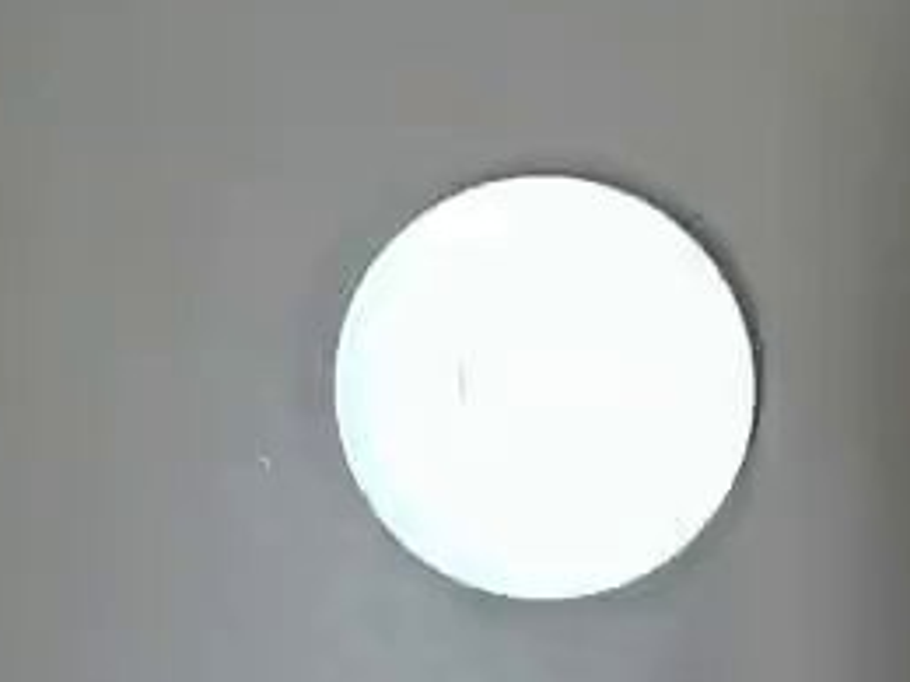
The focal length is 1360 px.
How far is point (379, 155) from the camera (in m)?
0.606
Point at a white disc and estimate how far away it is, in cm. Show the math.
Position in the image: (544, 386)
Edge pixels: (546, 176), (546, 599)
Size in pixels = 599 - 176 = 423 px
Real size ≈ 18.7 cm
Distance from the camera = focal length × real size / size in pixels = 1360 × 18.7 / 423 = 60.1 cm
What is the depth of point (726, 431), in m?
0.606
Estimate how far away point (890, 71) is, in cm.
59.3
